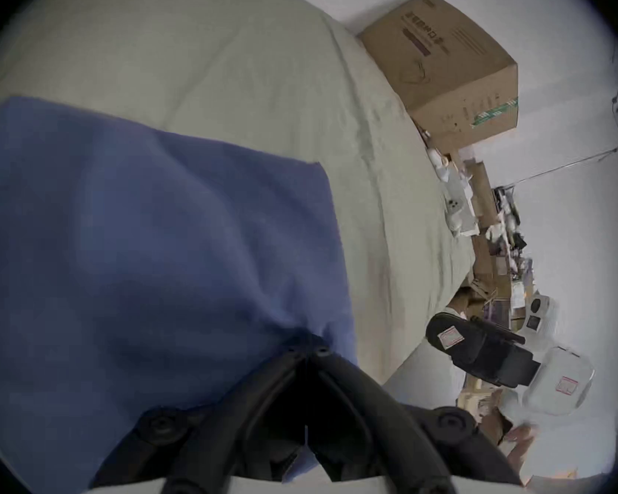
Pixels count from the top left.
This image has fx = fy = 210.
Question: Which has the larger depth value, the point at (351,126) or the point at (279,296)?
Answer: point at (351,126)

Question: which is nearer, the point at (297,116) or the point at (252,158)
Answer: point at (252,158)

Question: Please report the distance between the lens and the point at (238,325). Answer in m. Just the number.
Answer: 0.097

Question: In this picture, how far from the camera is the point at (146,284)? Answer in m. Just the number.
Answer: 0.072

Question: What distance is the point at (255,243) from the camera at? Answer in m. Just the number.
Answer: 0.113

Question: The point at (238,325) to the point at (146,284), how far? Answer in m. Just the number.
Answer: 0.049

